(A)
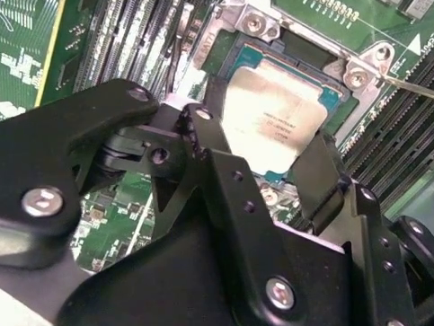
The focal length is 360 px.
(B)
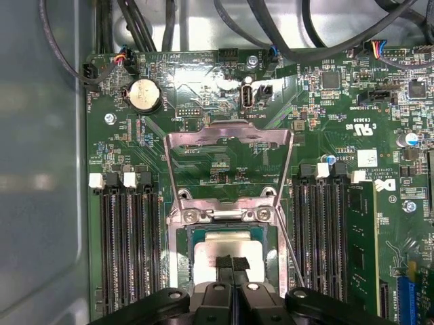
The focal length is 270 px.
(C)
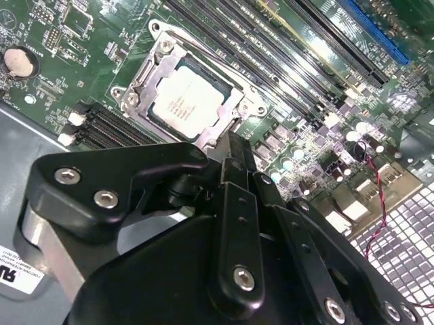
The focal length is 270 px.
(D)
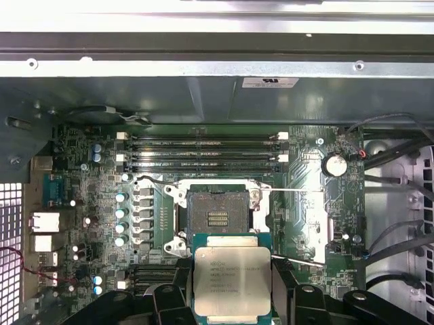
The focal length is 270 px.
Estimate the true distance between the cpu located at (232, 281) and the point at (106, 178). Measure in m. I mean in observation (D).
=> 0.172
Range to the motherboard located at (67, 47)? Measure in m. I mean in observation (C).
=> 0.192
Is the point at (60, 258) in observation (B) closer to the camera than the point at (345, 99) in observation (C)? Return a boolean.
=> True
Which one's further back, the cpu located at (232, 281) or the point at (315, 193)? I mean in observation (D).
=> point at (315, 193)
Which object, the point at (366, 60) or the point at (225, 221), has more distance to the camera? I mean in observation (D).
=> point at (225, 221)
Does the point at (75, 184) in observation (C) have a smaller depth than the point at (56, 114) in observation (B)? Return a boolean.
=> True
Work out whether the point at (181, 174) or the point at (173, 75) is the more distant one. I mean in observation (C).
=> point at (173, 75)
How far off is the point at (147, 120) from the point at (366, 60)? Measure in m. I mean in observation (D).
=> 0.190
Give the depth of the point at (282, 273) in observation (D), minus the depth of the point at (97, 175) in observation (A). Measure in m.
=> 0.029
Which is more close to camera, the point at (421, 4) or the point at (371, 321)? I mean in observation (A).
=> point at (371, 321)
